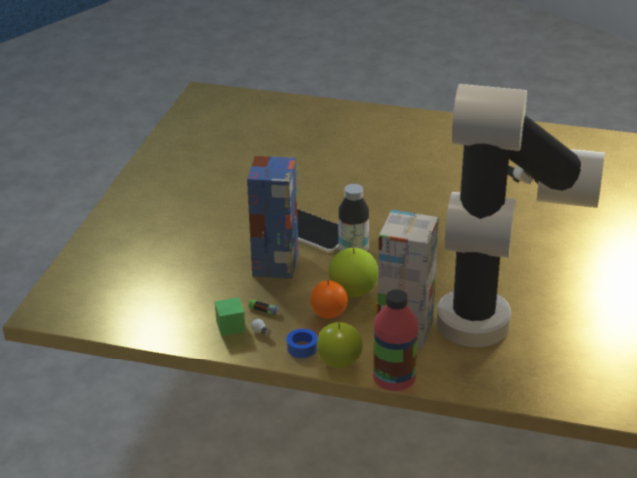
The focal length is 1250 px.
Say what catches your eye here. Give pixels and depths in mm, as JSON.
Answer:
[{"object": "cube", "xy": [230, 316], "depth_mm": 1923}, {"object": "box", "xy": [273, 216], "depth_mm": 1994}]

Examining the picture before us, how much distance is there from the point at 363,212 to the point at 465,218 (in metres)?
0.275

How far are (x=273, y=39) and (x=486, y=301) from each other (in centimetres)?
252.2

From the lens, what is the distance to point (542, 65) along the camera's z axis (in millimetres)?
4068

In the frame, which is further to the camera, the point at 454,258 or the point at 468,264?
the point at 454,258

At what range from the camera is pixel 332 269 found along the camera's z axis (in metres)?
1.990

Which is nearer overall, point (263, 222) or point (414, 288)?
point (414, 288)

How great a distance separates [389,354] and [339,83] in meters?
2.290

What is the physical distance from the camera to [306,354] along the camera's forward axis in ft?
6.203

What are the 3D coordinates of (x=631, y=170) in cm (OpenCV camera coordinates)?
(58.4, -12.7, 232.7)

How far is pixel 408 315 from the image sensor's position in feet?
5.821

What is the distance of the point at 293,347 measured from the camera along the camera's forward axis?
6.190 ft

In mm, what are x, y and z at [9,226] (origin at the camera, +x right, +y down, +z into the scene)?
(-825, -33, 3327)

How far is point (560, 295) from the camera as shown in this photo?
6.609 ft

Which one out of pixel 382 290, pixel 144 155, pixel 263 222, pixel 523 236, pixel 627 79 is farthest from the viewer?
pixel 627 79

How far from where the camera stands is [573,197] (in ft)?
6.303

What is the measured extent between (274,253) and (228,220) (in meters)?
0.199

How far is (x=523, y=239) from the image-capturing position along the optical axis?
2.146 metres
